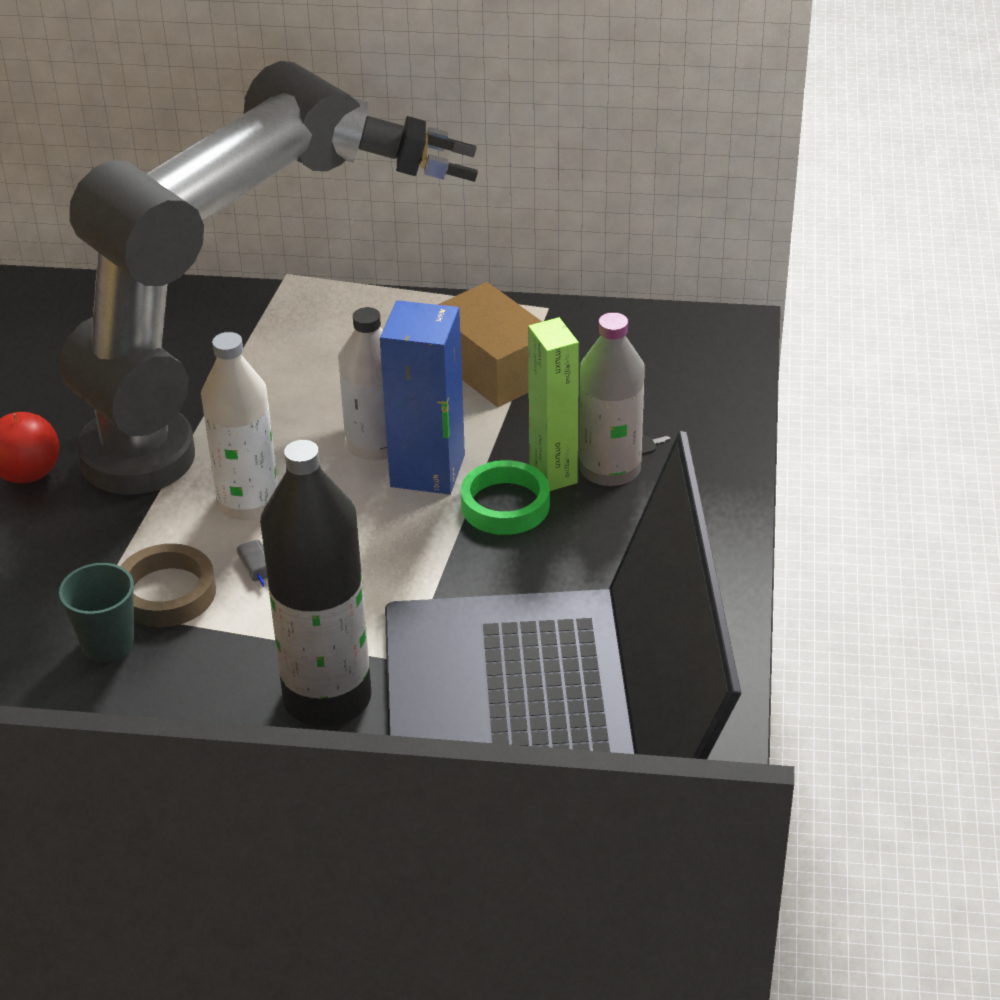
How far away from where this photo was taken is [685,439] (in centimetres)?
194.9

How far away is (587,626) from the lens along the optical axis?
204.5 centimetres

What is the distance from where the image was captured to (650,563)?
196.9cm

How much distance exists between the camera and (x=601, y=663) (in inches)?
78.98

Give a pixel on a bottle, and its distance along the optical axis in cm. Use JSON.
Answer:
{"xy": [611, 406], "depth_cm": 215.9}

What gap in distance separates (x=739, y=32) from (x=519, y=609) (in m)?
0.78

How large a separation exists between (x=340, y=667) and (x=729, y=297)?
36.83 inches

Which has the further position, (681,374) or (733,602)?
(681,374)

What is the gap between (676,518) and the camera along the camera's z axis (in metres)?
1.92

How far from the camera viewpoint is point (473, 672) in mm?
2000

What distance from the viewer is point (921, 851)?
2709 millimetres

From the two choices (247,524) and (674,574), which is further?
(247,524)

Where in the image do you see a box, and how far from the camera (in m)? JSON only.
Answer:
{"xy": [553, 402], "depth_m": 2.147}

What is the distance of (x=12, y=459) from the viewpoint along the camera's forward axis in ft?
7.23

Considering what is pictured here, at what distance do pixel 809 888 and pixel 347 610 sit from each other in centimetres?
104.1

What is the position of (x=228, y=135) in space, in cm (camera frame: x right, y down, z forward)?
(-29.9, -40.1, 222.6)

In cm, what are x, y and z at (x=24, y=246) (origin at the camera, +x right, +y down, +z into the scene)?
(-63.6, -33.9, 270.3)

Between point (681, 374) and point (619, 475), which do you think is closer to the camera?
point (619, 475)

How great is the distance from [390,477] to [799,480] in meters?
1.23
